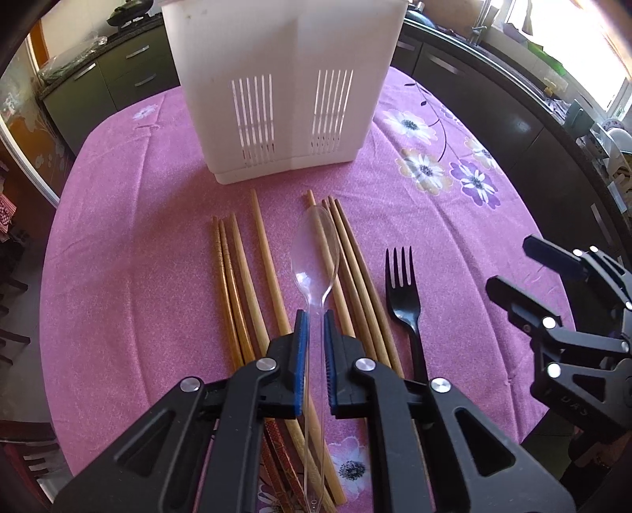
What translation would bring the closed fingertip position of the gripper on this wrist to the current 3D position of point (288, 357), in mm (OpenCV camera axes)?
(-9, 2, -46)

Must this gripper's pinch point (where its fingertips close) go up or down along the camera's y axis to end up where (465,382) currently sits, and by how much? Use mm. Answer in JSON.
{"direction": "down", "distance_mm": 57}

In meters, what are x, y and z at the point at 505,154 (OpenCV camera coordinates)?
(0.521, -0.284, 0.459)

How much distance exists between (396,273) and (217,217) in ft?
0.46

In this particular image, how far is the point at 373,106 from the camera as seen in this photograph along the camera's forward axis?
153 millimetres

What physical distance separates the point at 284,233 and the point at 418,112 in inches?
10.54

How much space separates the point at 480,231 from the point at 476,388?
14.4cm

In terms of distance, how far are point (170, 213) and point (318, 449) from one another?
0.673ft

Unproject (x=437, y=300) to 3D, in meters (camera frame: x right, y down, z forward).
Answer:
(0.092, 0.031, 0.163)

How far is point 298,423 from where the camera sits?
12.1 centimetres

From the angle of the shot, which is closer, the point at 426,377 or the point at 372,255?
the point at 426,377

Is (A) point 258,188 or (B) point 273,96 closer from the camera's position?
(B) point 273,96

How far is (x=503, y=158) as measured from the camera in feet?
1.55

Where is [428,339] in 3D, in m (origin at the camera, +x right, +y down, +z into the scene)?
(0.080, 0.057, 0.150)

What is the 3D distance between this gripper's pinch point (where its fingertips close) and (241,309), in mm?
49

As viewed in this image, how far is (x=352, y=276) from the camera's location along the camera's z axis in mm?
163

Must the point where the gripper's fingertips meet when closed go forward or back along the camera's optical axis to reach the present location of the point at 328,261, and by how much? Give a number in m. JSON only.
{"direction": "forward", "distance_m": 0.020}

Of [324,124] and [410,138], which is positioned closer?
[324,124]

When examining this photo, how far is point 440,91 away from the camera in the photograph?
19.90 inches

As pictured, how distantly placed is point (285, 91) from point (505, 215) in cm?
25.4

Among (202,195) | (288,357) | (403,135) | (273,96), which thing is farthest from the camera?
(403,135)

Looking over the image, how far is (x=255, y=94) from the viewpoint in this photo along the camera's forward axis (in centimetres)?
12.0

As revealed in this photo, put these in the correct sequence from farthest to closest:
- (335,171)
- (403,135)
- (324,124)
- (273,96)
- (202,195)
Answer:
1. (403,135)
2. (335,171)
3. (202,195)
4. (324,124)
5. (273,96)

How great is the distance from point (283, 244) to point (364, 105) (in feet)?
0.39

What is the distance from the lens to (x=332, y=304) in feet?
0.51

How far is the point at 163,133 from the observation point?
22.0 centimetres

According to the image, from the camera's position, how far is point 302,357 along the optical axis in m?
0.08
